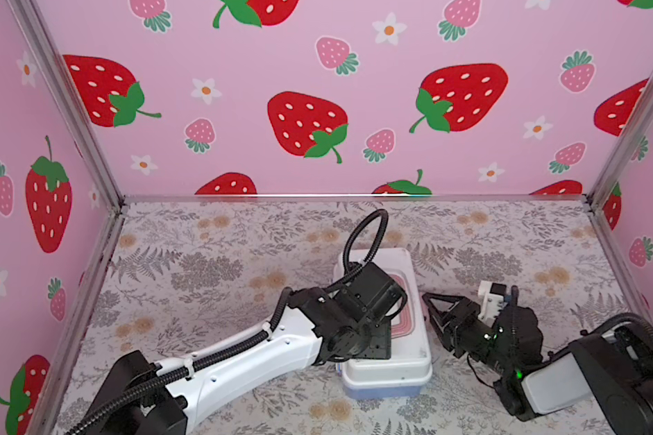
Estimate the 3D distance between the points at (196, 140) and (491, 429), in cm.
85.4
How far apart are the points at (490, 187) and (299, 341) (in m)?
0.864
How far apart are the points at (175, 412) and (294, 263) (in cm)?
68.8
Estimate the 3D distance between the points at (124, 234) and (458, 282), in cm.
76.7
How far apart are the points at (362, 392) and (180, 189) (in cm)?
69.1
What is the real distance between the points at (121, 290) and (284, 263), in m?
0.351
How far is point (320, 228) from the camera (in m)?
1.187
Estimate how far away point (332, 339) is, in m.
0.593
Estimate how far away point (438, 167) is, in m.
1.219
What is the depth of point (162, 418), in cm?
43.7
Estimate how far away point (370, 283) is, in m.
0.653
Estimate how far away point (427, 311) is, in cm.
91.1
